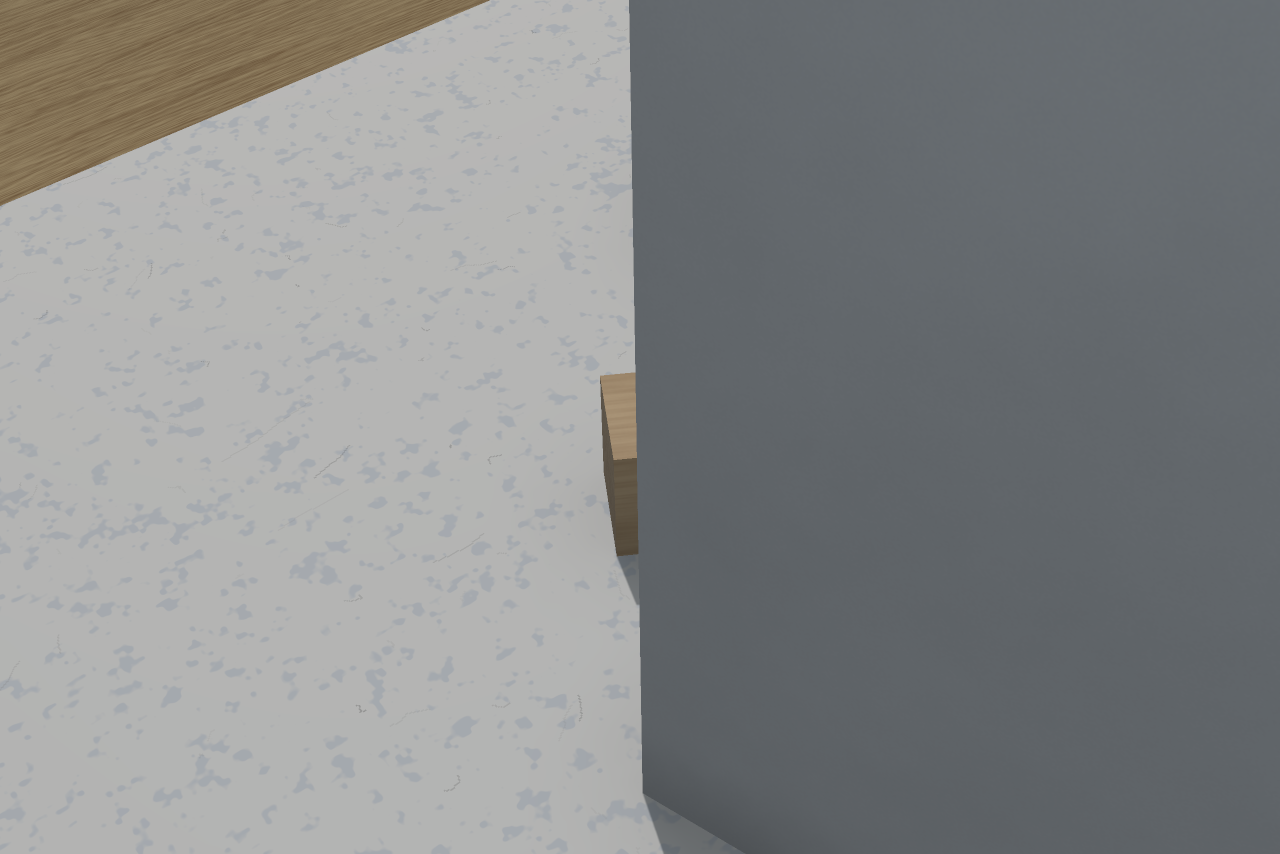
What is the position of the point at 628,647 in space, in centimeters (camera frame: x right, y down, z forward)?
(-0.4, 6.9, 49.4)

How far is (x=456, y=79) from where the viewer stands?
2.369 ft

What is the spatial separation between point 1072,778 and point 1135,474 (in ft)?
0.298

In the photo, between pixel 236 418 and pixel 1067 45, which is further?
pixel 236 418

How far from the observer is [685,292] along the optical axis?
31.5cm

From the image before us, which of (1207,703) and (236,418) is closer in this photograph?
(1207,703)

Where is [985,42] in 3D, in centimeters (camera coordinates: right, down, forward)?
(5.2, -5.8, 24.1)

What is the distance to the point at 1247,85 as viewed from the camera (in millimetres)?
221

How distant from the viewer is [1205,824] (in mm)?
321

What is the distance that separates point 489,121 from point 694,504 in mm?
382

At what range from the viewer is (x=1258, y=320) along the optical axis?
0.795 feet

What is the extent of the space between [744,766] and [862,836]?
3.5cm

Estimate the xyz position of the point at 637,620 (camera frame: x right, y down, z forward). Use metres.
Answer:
(-0.001, 0.061, 0.502)

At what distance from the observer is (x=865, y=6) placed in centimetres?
24.9

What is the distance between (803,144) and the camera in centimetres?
27.4

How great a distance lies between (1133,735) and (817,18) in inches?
6.22

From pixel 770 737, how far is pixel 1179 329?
7.14 inches

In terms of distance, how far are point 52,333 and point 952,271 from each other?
0.430m

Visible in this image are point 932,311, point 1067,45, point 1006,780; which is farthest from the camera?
point 1006,780

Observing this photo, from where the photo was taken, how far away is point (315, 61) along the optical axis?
2.194 m

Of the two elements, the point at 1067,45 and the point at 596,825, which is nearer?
the point at 1067,45

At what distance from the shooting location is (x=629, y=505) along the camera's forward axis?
1.652 feet

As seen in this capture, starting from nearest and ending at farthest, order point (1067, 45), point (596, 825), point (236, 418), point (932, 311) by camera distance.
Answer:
point (1067, 45), point (932, 311), point (596, 825), point (236, 418)
